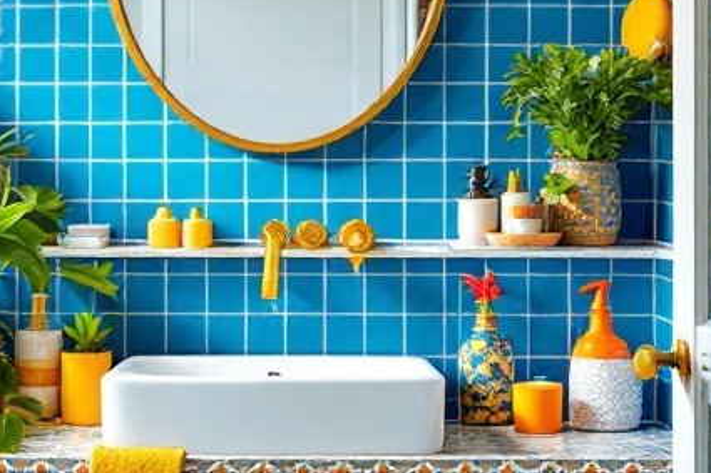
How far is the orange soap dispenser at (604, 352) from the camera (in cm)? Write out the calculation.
Opposite edges: (604, 279), (603, 432)
Physical span ≈ 28.0 cm
Span in pixels = √((604 - 603)² + (432 - 279)²) = 153 px
Focal length ≈ 1780 px
Distance from the camera = focal length × physical span / span in pixels = 1780 × 28.0 / 153 = 325.8 cm
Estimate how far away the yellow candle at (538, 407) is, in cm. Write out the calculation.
Opposite edges: (538, 380), (537, 435)
Physical span ≈ 10.2 cm
Span in pixels = √((538 - 537)² + (435 - 380)²) = 55 px
Distance from the camera = focal length × physical span / span in pixels = 1780 × 10.2 / 55 = 330.1 cm
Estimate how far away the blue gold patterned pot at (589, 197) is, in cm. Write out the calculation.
Opposite edges: (585, 161), (586, 246)
Physical span ≈ 16.1 cm
Span in pixels = √((586 - 585)² + (246 - 161)²) = 85 px
Distance from the camera = focal length × physical span / span in pixels = 1780 × 16.1 / 85 = 337.2 cm
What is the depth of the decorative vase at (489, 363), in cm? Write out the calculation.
Opposite edges: (486, 302), (486, 425)
Physical span ≈ 23.1 cm
Span in pixels = 425 - 302 = 123 px
Distance from the camera = focal length × physical span / span in pixels = 1780 × 23.1 / 123 = 334.3 cm
